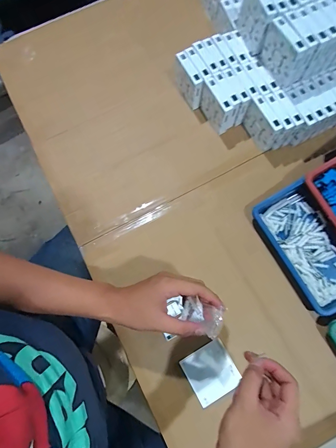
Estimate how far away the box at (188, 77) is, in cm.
62.3
